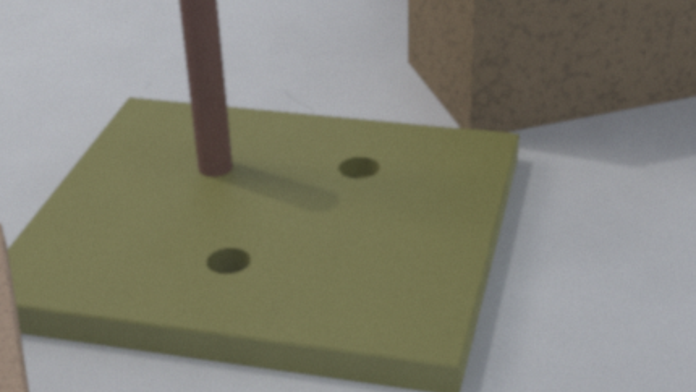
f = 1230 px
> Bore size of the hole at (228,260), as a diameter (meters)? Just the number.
0.011
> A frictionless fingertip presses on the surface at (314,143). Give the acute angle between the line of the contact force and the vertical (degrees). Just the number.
0
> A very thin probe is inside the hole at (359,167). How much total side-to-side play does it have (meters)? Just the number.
0.011
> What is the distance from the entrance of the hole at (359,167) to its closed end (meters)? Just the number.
0.005
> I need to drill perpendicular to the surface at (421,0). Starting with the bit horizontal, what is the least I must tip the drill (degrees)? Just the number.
0
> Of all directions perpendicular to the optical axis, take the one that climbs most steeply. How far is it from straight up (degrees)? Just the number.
33
